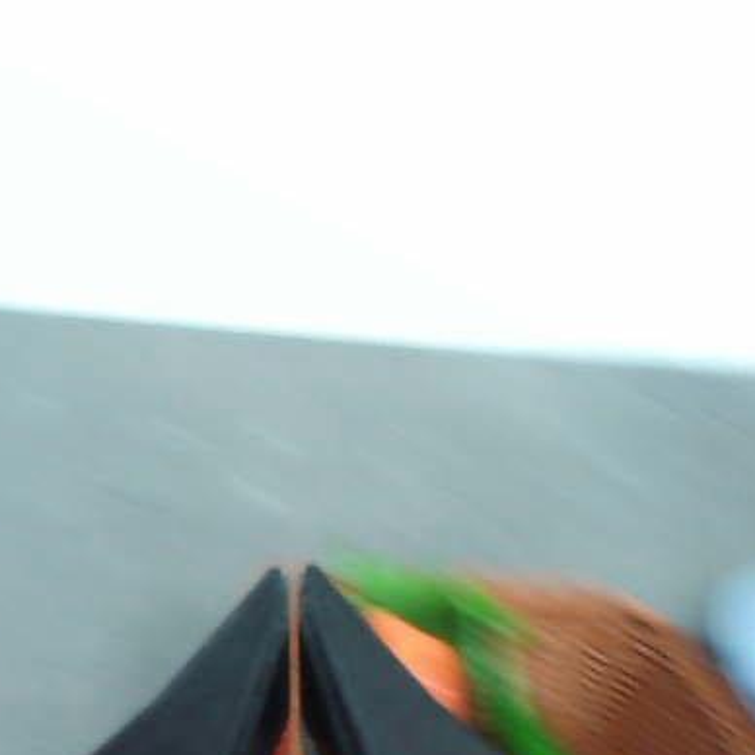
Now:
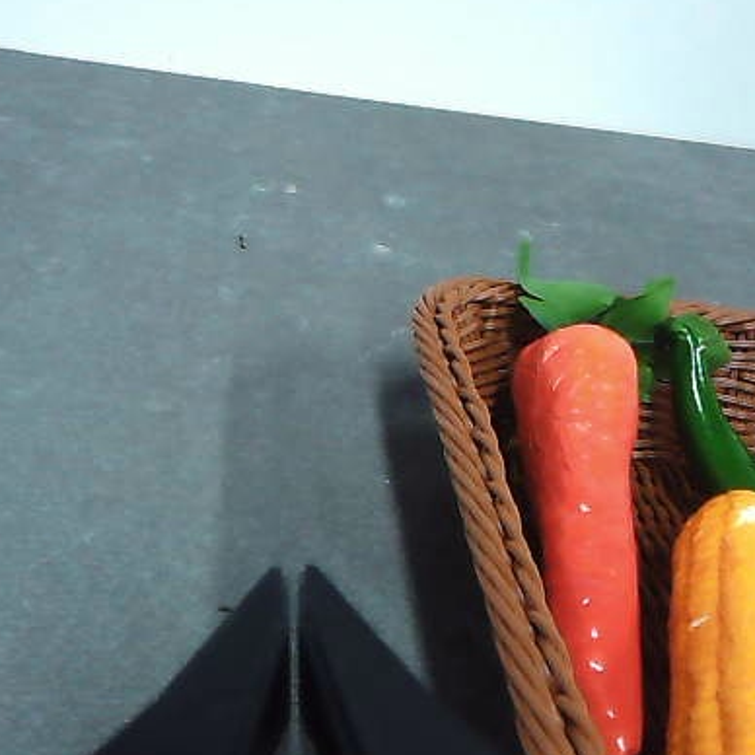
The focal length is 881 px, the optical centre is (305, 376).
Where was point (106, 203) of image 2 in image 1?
[20, 470]
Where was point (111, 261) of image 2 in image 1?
[22, 535]
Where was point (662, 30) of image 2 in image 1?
[511, 267]
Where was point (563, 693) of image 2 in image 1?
out of view
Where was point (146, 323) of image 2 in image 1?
[50, 602]
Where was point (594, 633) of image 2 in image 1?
out of view
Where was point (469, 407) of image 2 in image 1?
hidden
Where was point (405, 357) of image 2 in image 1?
hidden
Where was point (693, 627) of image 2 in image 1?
out of view
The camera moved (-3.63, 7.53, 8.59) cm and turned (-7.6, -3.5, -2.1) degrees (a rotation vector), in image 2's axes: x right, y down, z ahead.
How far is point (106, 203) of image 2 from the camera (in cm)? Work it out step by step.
Match in image 1: (20, 470)
Lens distortion: small
Without the rotation = (20, 470) rotated by (7.6, 3.5, 2.1) degrees = (79, 343)
Disparity in y = 343 − 203 = 140 px
Pixels from centre = 343 − 376 = -33 px
Depth = (focal length × move down − pixels from centre × move ahead) ÷ disparity = (881 × 7.53 − (-33) × 8.59) ÷ 140 = (6633.93 − (-283.47)) ÷ 140 = 6917.4 ÷ 140 = 49.4 cm
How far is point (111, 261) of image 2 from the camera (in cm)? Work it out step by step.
Match in image 1: (22, 535)
Lens distortion: small
Without the rotation = (22, 535) rotated by (7.6, 3.5, 2.1) degrees = (81, 406)
Disparity in y = 406 − 261 = 145 px
Pixels from centre = 406 − 376 = 30 px
Depth = (focal length × move down − pixels from centre × move ahead) ÷ disparity = (881 × 7.53 − 30 × 8.59) ÷ 145 = (6633.93 − 257.7) ÷ 145 = 6376.23 ÷ 145 = 44.0 cm
